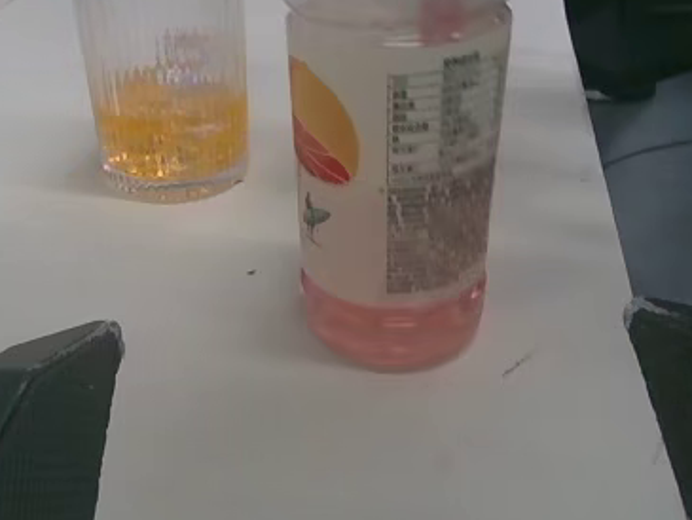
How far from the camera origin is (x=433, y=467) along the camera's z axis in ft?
0.700

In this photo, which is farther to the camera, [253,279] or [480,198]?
[253,279]

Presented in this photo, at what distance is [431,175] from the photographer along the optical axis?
0.692 ft

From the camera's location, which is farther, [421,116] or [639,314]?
[421,116]

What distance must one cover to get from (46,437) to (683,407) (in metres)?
0.070

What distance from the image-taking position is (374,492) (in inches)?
8.10

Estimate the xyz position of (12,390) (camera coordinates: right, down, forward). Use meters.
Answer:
(-0.032, 0.012, 0.069)

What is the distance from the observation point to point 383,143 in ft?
0.673

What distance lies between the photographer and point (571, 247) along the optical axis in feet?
0.992

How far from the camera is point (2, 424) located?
0.065 metres

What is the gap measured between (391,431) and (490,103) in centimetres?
9.9

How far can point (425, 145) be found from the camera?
0.677ft

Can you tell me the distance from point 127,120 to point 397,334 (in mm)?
144

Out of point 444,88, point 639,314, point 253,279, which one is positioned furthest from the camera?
point 253,279

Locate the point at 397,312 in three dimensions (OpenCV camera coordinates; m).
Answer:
(0.016, 0.016, 0.238)

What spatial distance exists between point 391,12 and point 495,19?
0.093ft

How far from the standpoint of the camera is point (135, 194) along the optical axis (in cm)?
31.8

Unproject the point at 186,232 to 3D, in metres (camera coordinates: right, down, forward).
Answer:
(-0.066, -0.011, 0.306)

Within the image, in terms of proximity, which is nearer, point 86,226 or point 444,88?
point 444,88

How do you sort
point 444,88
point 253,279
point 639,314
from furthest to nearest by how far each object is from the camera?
point 253,279 → point 444,88 → point 639,314

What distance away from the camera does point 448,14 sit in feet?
0.627

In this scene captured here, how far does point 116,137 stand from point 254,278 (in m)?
0.087

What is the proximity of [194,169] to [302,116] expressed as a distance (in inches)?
4.57
